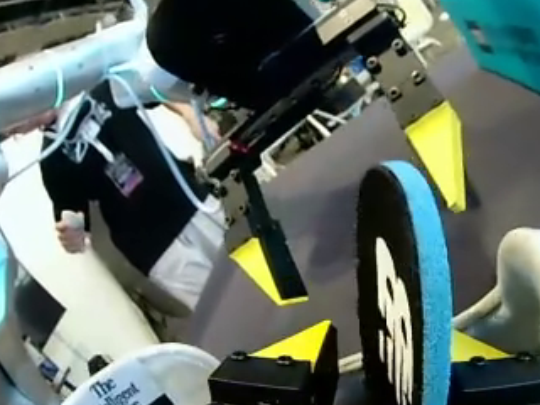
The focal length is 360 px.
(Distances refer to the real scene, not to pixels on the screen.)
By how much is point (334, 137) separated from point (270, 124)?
632 millimetres

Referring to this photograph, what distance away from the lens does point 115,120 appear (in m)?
1.132

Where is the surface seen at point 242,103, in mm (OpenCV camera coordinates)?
(-18, -55, 196)

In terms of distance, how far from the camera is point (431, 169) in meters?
0.120

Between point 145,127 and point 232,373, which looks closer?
point 232,373

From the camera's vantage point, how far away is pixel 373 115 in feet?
2.324

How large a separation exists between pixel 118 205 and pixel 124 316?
2.065 m

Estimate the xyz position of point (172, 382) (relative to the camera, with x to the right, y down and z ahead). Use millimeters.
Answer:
(-40, 64, 117)

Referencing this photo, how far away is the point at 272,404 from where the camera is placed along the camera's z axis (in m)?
0.079

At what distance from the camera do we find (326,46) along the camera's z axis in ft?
0.523

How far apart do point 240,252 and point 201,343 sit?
1.255ft

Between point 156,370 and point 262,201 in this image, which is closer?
point 156,370

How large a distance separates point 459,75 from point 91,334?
112.83 inches

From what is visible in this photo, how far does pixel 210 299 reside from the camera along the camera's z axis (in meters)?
0.606

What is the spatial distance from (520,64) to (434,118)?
0.316 m

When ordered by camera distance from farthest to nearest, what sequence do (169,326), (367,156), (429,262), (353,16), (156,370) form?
1. (169,326)
2. (367,156)
3. (353,16)
4. (156,370)
5. (429,262)

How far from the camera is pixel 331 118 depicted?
8.540ft

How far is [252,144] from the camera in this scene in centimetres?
20.3

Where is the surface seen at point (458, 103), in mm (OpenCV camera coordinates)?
(264, -146, 446)

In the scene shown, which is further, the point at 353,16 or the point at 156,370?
the point at 353,16

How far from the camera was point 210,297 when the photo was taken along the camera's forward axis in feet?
2.003

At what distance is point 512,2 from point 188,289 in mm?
1301

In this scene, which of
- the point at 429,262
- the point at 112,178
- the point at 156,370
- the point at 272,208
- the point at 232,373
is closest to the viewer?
the point at 429,262
